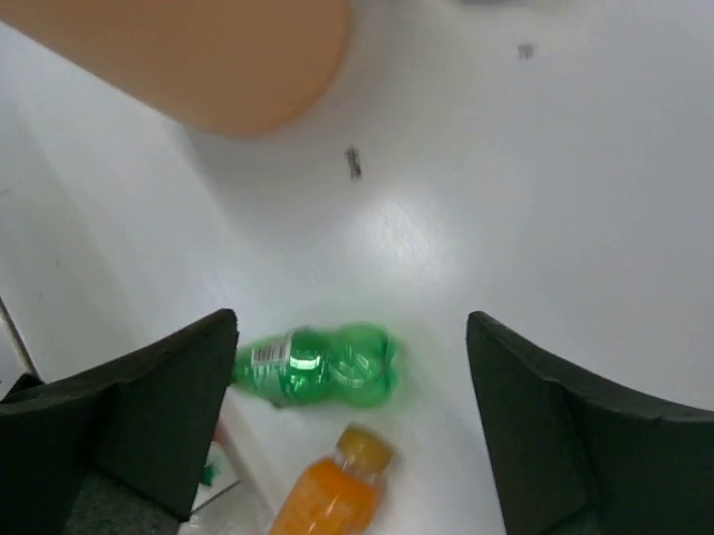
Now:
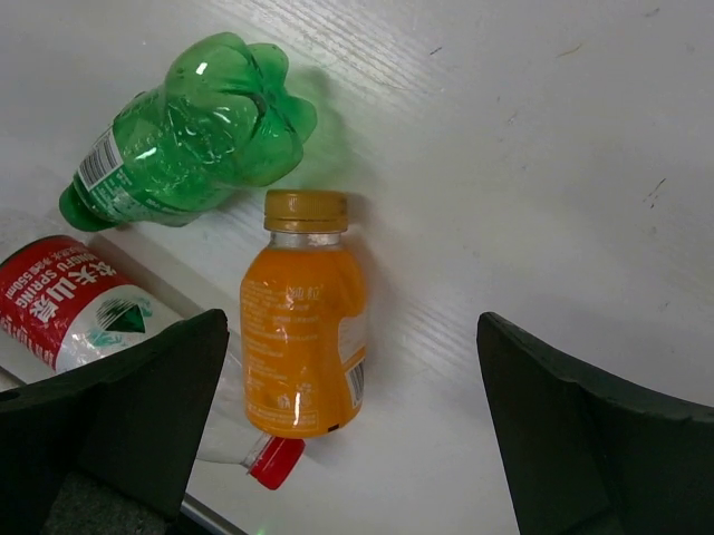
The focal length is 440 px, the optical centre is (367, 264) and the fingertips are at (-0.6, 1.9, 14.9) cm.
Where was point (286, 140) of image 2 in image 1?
[382, 388]
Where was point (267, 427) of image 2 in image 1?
out of view
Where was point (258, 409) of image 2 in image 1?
out of view
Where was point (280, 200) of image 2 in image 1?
[355, 436]
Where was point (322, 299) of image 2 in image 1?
[349, 518]
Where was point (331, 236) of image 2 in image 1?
[371, 473]
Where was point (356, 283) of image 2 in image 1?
[372, 514]
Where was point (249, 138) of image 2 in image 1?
[372, 380]
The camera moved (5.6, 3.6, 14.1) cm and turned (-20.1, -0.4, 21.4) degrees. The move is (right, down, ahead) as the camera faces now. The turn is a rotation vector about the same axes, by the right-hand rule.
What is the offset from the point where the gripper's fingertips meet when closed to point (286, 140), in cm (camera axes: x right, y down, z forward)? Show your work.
Match in image 1: (382, 388)
Lens distortion: small
Corrected for the turn = (382, 388) rotated by (20.1, 0.4, -21.4) degrees = (399, 220)
Disparity in x = 399 - 286 = 113 px
Pixels from centre = 399 - 367 = 32 px
Depth = (focal length * move right - pixels from centre * move ahead) / disparity = (440 * 5.6 - 32 * 14.1) / 113 = (2464 - 451.2) / 113 = 2012.8 / 113 = 17.8 cm
Right of the camera = (x - centre x) * depth / focal length = (286 - 367) * 17.8 / 440 = -3.3 cm
Down from the camera = (y - centre y) * depth / focal length = (140 - 264) * 17.8 / 440 = -5.0 cm
Offset = (right, down, depth) - fingertips = (-3.3, -5.0, 17.8) - (-0.6, 1.9, 14.9) = (-2.7, -6.9, 2.9) cm
Between the fingers? no
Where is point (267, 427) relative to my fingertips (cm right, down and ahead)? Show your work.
Match in image 1: out of view, so can't triangulate
Depth ~ 20.6 cm
Right of the camera = (x - centre x) * depth / focal length = (267 - 367) * 20.6 / 440 = -4.7 cm
Down from the camera = (y - centre y) * depth / focal length = (427 - 264) * 20.6 / 440 = 7.6 cm
Offset = (right, down, depth) - fingertips = (-4.7, 7.6, 20.6) - (-0.6, 1.9, 14.9) = (-4.1, 5.7, 5.7) cm
Between the fingers? no
